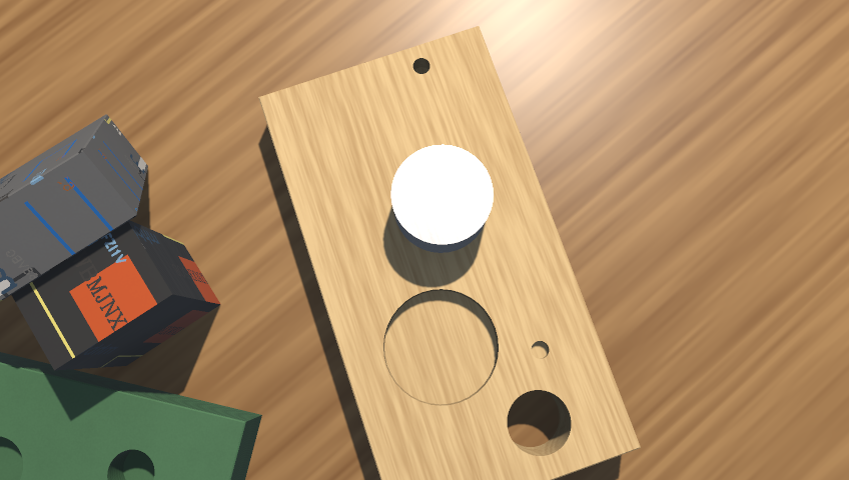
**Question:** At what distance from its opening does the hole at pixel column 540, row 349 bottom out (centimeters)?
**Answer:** 0.3

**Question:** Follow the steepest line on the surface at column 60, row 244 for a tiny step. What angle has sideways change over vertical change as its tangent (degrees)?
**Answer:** 55

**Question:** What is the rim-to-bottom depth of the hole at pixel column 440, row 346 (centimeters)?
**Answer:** 0.7

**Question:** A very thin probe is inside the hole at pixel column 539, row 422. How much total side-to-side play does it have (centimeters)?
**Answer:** 2.6

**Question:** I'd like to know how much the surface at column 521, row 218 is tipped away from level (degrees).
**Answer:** 0

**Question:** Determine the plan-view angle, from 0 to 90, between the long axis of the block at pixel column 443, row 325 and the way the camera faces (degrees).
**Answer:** 18

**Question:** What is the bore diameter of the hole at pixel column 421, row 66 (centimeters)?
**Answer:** 0.8

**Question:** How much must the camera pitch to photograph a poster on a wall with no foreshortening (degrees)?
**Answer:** 81

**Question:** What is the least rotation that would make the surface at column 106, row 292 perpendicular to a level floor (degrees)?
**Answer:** 90

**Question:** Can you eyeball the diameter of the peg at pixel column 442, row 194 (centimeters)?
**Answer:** 4.1

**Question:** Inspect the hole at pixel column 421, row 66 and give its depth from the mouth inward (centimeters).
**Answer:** 1.0

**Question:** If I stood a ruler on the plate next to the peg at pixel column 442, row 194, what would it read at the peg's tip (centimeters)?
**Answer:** 2.3

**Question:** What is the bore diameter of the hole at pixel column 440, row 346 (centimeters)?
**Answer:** 4.8

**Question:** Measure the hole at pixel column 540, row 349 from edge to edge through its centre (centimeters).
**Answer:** 0.7

